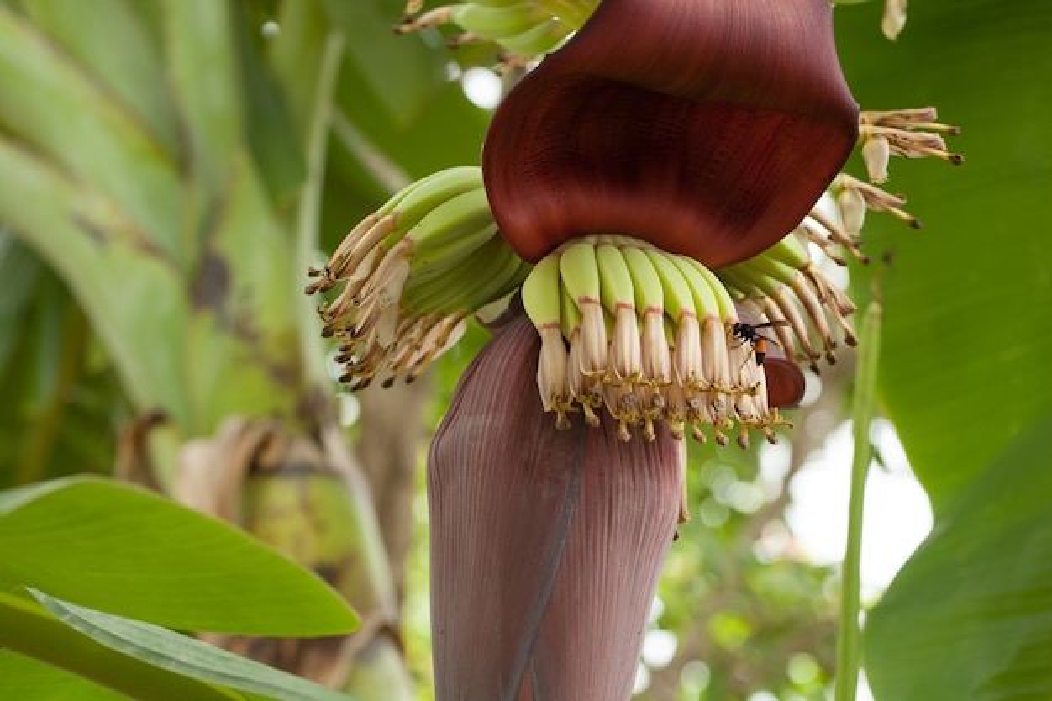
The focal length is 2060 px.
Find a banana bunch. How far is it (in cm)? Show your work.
Location: (642, 340)
Endpoints: (528, 276), (780, 421)
Apparent size = sqrt((780 - 528)^2 + (421 - 276)^2) = 291 px
Physical size: about 14.3 cm
Distance = focal length * physical size / apparent size = 2060 * 14.3 / 291 = 101.2 cm
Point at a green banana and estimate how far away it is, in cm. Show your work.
Location: (550, 335)
Endpoints: (541, 259), (560, 429)
Apparent size = sqrt((560 - 541)^2 + (429 - 259)^2) = 171 px
Physical size: about 8.4 cm
Distance = focal length * physical size / apparent size = 2060 * 8.4 / 171 = 101.2 cm
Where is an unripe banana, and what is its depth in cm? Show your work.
Location: (620, 313)
Endpoints: (609, 244), (631, 390)
Apparent size = sqrt((631 - 609)^2 + (390 - 244)^2) = 148 px
Physical size: about 7.2 cm
Distance = focal length * physical size / apparent size = 2060 * 7.2 / 148 = 100.2 cm
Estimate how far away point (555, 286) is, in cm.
103.4
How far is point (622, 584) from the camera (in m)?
0.98
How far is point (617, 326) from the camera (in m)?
1.00
